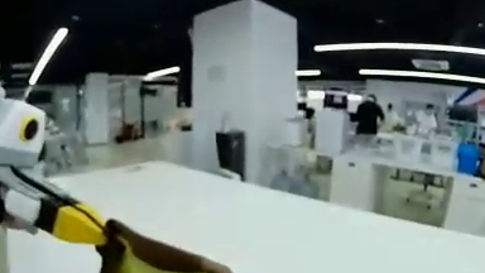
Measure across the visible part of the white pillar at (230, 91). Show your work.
True size ≈ 143.4 cm
Opposite edges: (192, 91), (297, 91)
Size in pixels = 297 − 192 = 105 px
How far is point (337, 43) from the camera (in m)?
4.57
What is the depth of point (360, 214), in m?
0.99
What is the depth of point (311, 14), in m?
3.45
